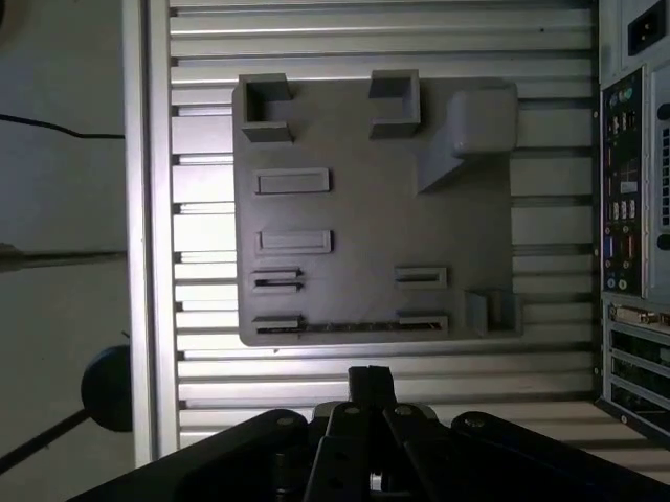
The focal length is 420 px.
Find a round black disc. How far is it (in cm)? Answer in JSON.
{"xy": [106, 382], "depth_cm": 112.4}
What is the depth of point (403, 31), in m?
0.329
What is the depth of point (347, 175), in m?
0.324
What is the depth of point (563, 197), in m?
0.333
